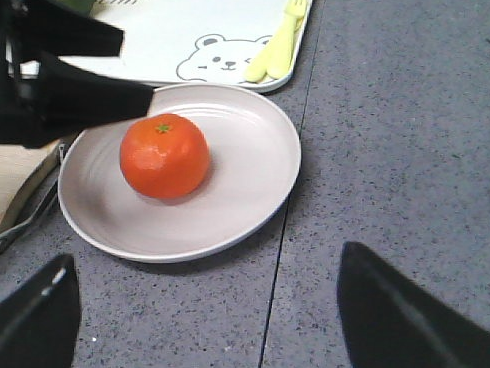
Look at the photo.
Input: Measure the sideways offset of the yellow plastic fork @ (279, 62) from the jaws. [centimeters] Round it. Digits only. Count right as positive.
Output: +7
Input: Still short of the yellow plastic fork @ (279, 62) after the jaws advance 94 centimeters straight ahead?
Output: No.
